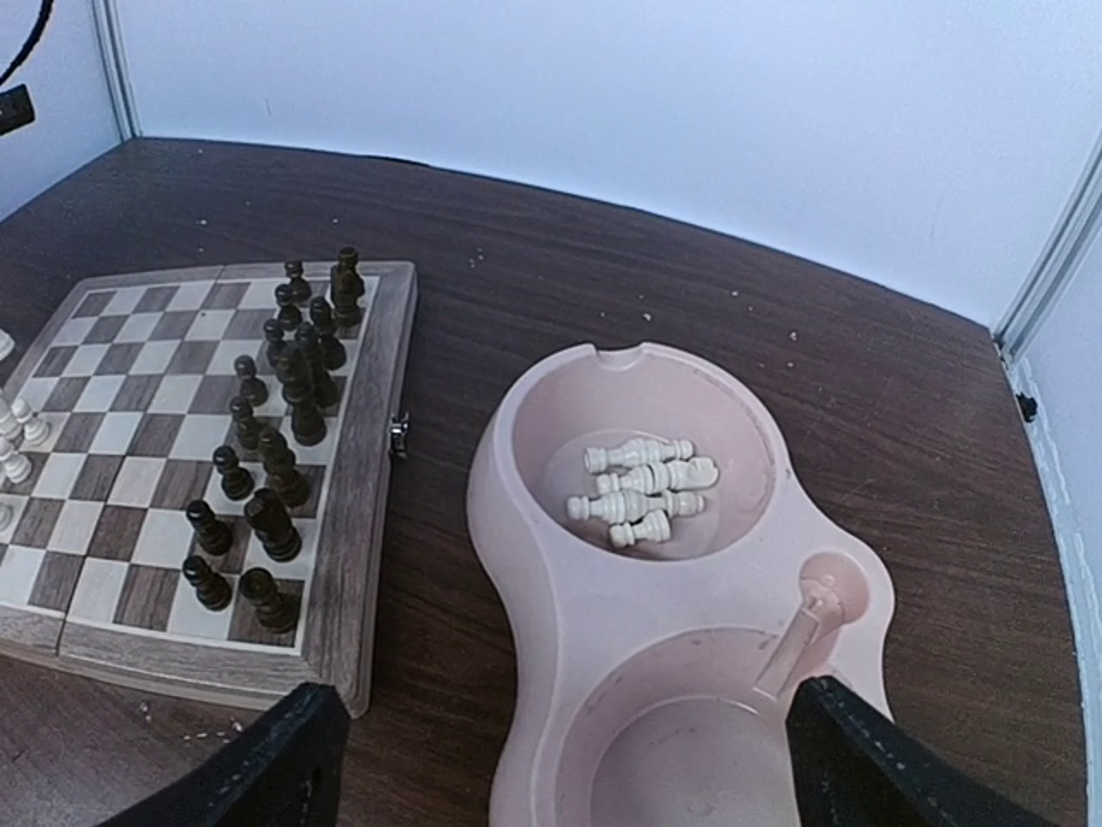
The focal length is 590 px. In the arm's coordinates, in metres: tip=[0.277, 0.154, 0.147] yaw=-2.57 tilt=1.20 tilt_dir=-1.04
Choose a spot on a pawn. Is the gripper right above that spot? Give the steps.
Pawn: at (212, 590)
Spot straight below the gripper: (546, 787)
Error right in the picture ≈ -0.135 m
Error up in the picture ≈ 0.064 m
Picture right, in the arm's axes = (cos(yaw), sin(yaw)) = (cos(-2.57), sin(-2.57)) = (-0.841, -0.541)
Picture up, in the arm's axes = (-sin(yaw), cos(yaw)) = (0.541, -0.841)
Move = error right * picture right + error up * picture up = -0.135 * (-0.841, -0.541) + 0.064 * (0.541, -0.841) = (0.148, 0.019) m
Target = tip + move = (0.277, 0.154) + (0.148, 0.019) = (0.425, 0.173) m
Distance to move = sqrt(0.148^2 + 0.019^2) = 0.149 m
Lined up (within 0.02 m)? 0.149 >= 0.02, so no
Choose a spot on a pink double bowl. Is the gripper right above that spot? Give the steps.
Pink double bowl: at (663, 659)
Spot straight below the gripper: (546, 787)
Error right in the picture ≈ 0.044 m
Error up in the picture ≈ 0.049 m
Picture right, in the arm's axes = (cos(yaw), sin(yaw)) = (cos(-2.57), sin(-2.57)) = (-0.841, -0.541)
Picture up, in the arm's axes = (-sin(yaw), cos(yaw)) = (0.541, -0.841)
Move = error right * picture right + error up * picture up = 0.044 * (-0.841, -0.541) + 0.049 * (0.541, -0.841) = (-0.010, -0.065) m
Target = tip + move = (0.277, 0.154) + (-0.010, -0.065) = (0.267, 0.089) m
Distance to move = sqrt((-0.010)^2 + (-0.065)^2) = 0.066 m
Lined up (within 0.02 m)? 0.066 >= 0.02, so no
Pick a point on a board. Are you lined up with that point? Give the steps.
Board: at (128, 371)
Spot straight below the gripper: (546, 787)
Error right in the picture ≈ -0.256 m
Error up in the picture ≈ 0.196 m
Picture right, in the arm's axes = (cos(yaw), sin(yaw)) = (cos(-2.57), sin(-2.57)) = (-0.841, -0.541)
Picture up, in the arm's axes = (-sin(yaw), cos(yaw)) = (0.541, -0.841)
Move = error right * picture right + error up * picture up = -0.256 * (-0.841, -0.541) + 0.196 * (0.541, -0.841) = (0.321, -0.026) m
Target = tip + move = (0.277, 0.154) + (0.321, -0.026) = (0.598, 0.128) m
Distance to move = sqrt(0.321^2 + (-0.026)^2) = 0.322 m
Lined up (within 0.02 m)? 0.322 >= 0.02, so no
